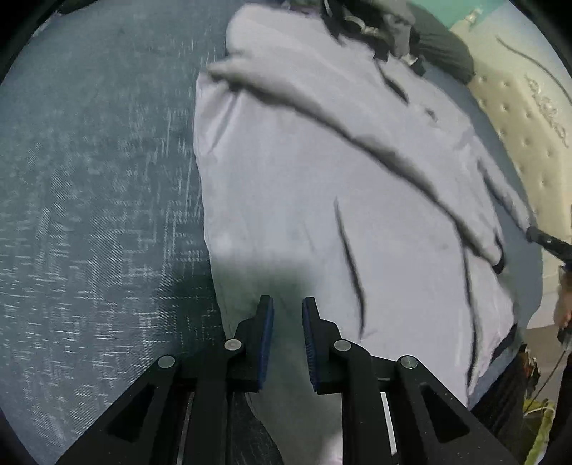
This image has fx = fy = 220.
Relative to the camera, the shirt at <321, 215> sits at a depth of 14cm.
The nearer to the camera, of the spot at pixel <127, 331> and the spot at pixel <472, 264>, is the spot at pixel <127, 331>.
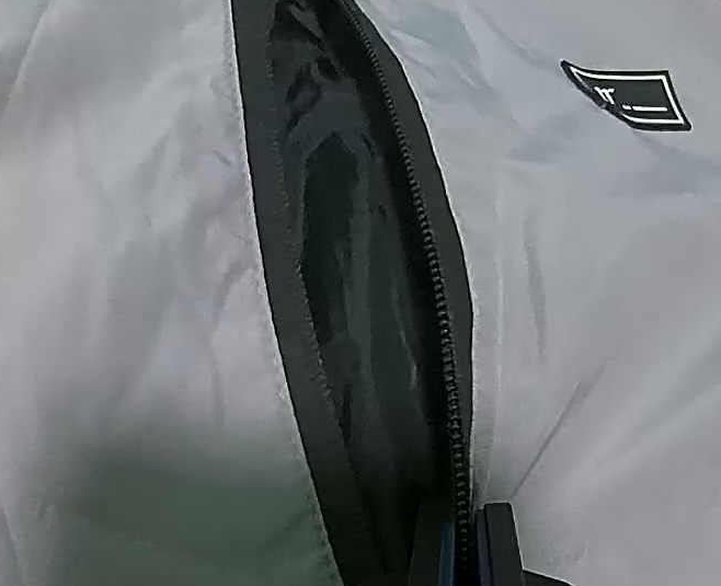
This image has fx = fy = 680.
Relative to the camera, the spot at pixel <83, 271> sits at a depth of 12cm.
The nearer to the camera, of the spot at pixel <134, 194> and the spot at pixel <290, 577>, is the spot at pixel <290, 577>.
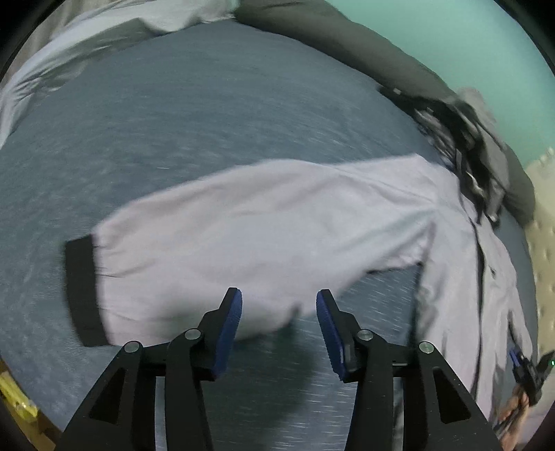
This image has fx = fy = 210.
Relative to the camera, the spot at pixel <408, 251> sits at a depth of 23cm.
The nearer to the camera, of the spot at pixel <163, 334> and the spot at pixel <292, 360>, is the spot at pixel <163, 334>.
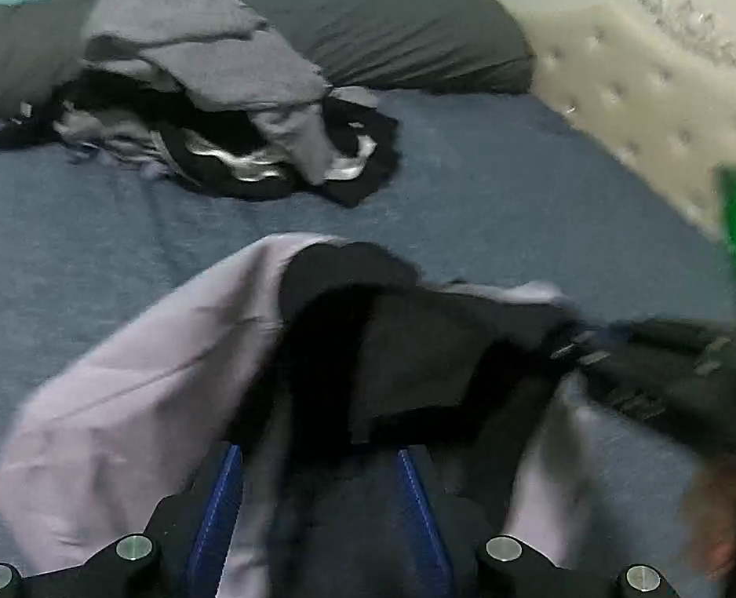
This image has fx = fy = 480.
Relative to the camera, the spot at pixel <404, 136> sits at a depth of 82cm.
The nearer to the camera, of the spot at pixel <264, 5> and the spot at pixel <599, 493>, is the spot at pixel <599, 493>.
